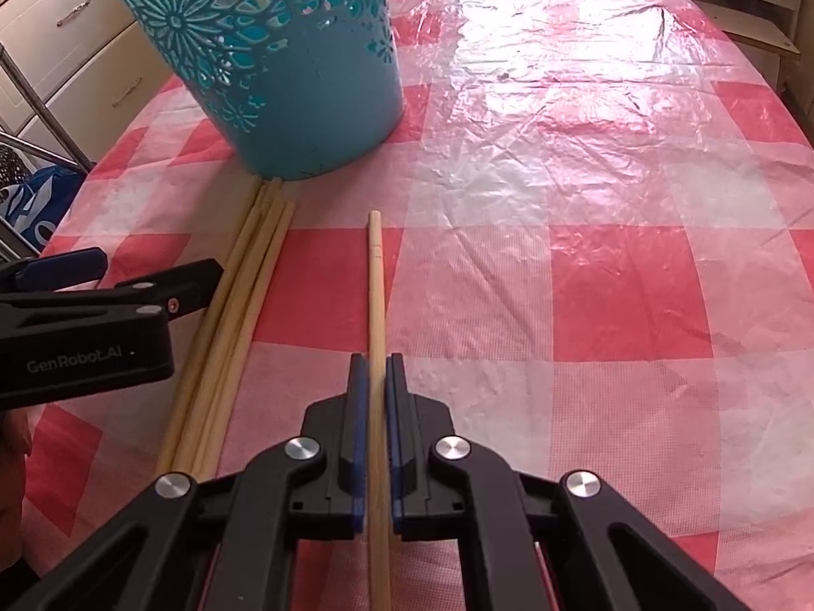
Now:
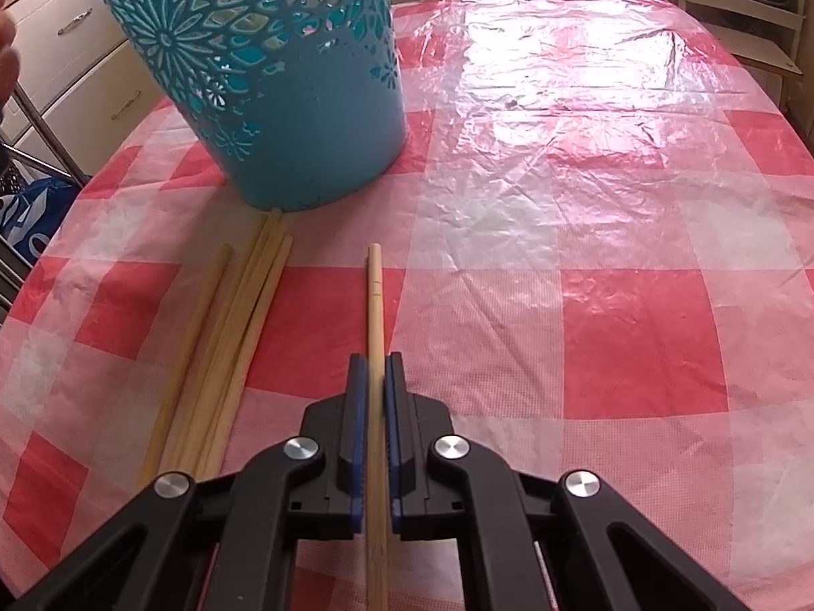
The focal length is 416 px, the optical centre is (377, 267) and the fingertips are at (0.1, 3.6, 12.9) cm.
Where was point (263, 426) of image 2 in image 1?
[271, 376]
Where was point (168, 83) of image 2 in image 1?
[177, 62]
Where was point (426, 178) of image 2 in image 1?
[422, 146]
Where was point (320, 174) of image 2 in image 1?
[321, 143]
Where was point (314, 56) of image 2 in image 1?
[315, 33]
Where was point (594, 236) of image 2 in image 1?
[581, 196]
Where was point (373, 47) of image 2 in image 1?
[369, 24]
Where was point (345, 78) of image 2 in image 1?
[345, 53]
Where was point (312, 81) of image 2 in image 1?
[314, 56]
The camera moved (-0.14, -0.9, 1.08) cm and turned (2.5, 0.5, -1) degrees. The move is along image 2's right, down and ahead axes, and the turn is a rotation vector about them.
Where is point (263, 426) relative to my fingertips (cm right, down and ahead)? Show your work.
Match in image 1: (271, 376)
Lens distortion: too large to triangulate
Depth by eye ≈ 13.0 cm
Right of the camera ≈ -3.9 cm
Down from the camera ≈ 5.4 cm
Offset = (right, down, depth) - fingertips = (-3.9, 5.4, 13.0) - (0.1, 3.6, 12.9) = (-4.0, 1.8, 0.1) cm
Would closing now pinch that exact spot? maybe
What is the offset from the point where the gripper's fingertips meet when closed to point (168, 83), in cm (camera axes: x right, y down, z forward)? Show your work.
Match in image 1: (177, 62)
Lens distortion: too large to triangulate
Depth by eye ≈ 14.2 cm
Right of the camera ≈ -8.5 cm
Down from the camera ≈ -7.5 cm
Offset = (right, down, depth) - fingertips = (-8.5, -7.5, 14.2) - (0.1, 3.6, 12.9) = (-8.6, -11.1, 1.3) cm
Would closing now pinch that exact spot? no
